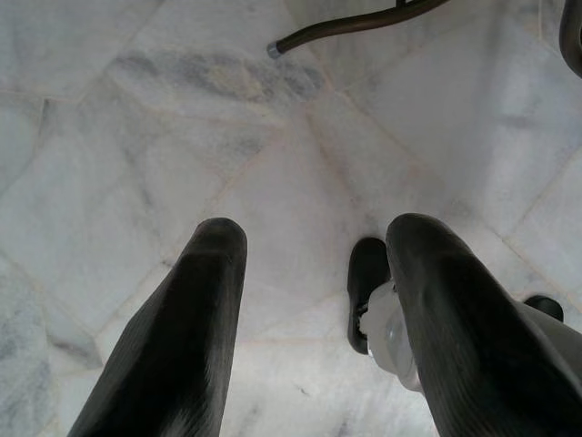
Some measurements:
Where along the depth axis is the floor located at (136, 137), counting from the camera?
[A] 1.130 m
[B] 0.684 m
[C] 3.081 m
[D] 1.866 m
[B]
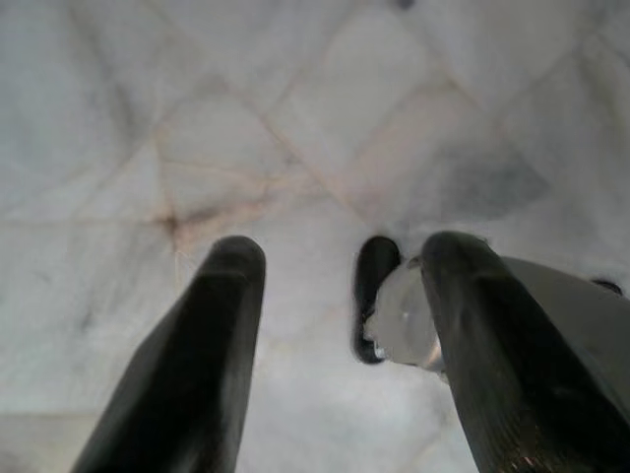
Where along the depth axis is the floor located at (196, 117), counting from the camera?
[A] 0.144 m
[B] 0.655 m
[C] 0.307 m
[B]
